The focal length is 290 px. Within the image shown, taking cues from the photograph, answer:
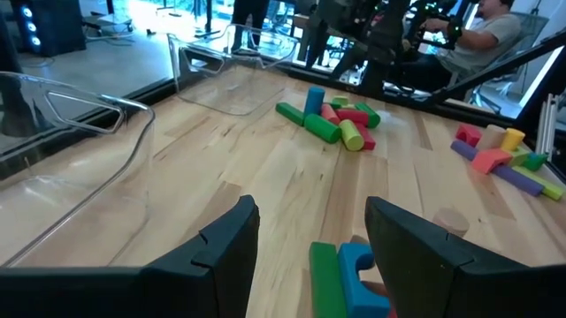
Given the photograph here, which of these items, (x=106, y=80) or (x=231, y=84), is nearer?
(x=231, y=84)

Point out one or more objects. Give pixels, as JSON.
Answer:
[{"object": "person", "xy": [478, 32]}]

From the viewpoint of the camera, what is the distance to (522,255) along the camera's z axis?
1.086ft

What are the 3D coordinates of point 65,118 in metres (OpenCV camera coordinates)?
(-0.277, -0.055, 0.357)

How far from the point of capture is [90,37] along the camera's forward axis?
3410 mm

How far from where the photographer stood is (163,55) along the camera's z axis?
11.246 feet

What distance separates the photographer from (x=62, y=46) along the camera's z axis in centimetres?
291.4

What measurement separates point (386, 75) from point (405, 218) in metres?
0.69

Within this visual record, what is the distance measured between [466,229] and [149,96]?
48.6 centimetres

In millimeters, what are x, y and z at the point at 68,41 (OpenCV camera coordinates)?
(-2268, -1256, 2958)

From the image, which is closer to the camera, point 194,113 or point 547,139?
point 194,113

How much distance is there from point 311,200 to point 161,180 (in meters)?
0.18

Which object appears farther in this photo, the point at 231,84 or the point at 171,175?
the point at 231,84

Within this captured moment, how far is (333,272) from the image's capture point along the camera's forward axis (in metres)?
0.25

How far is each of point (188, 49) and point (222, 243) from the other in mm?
476

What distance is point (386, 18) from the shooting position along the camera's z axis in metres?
0.59

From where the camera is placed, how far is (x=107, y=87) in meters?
2.43

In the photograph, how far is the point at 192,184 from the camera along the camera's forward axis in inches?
13.35
